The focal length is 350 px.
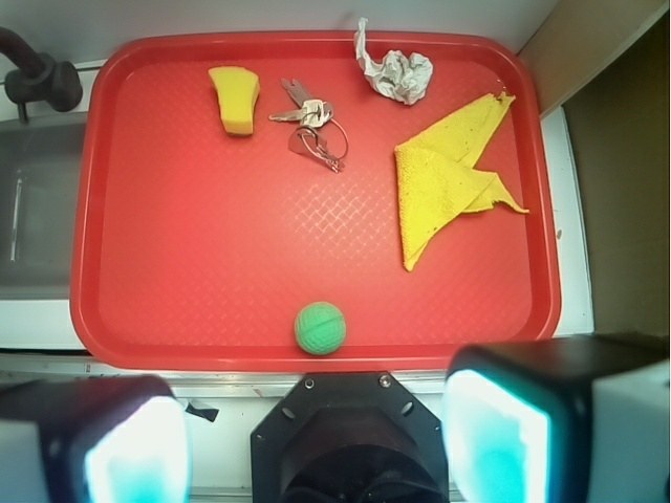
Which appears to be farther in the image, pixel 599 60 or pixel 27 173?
pixel 27 173

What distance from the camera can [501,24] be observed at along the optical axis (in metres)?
0.306

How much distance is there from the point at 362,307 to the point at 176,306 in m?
0.161

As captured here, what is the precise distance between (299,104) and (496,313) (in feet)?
0.854

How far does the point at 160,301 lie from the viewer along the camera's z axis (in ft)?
0.976

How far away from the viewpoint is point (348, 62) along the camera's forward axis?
328 millimetres

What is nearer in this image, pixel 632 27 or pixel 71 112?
pixel 632 27

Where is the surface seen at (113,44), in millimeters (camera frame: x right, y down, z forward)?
(-206, -213, 326)

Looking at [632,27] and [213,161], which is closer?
[632,27]

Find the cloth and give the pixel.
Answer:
[446, 178]

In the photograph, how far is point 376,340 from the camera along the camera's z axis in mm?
296

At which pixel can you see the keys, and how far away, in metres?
(312, 128), 0.314 metres

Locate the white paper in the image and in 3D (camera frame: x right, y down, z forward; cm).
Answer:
(395, 71), at (7.1, -17.0, 31.2)

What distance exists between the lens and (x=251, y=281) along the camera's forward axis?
30.1 centimetres

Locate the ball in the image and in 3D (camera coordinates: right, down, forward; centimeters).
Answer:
(320, 328), at (0.1, 5.6, 26.9)

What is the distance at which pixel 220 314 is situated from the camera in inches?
11.68

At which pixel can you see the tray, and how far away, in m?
(190, 263), 0.302 m

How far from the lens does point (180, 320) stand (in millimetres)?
296

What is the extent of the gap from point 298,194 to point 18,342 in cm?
29.7

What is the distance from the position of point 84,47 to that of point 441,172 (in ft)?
1.226

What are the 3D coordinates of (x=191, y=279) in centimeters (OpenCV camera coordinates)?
(-11.1, 2.0, 30.0)

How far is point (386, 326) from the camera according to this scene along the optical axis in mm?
298
